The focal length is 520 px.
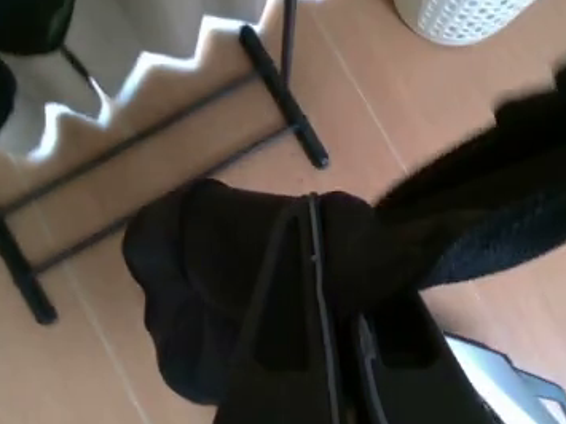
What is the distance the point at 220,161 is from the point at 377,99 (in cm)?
41.5

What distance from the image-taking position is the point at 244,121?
4.200 ft

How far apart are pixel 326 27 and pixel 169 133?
0.477 meters

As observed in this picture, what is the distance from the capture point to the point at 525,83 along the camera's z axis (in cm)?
132.6

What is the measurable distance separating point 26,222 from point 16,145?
0.178 metres

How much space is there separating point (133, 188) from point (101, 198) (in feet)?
0.257

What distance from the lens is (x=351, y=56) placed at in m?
1.324

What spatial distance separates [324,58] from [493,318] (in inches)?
29.59

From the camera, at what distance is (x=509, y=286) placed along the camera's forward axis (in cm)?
121.2

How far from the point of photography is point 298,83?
1308mm

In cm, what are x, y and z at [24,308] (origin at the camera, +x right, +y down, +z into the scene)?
(-60.1, 22.5, 119.9)

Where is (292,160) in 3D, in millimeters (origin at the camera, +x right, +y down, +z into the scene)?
(23, -125, 1270)

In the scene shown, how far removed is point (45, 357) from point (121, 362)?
0.579 feet

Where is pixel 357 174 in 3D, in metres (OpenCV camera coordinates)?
(0.180, -0.090, 1.262)

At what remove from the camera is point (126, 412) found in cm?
115.5

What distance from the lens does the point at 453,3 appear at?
111.4 centimetres

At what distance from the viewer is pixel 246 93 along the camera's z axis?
129.4cm

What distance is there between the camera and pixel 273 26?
1.329 m
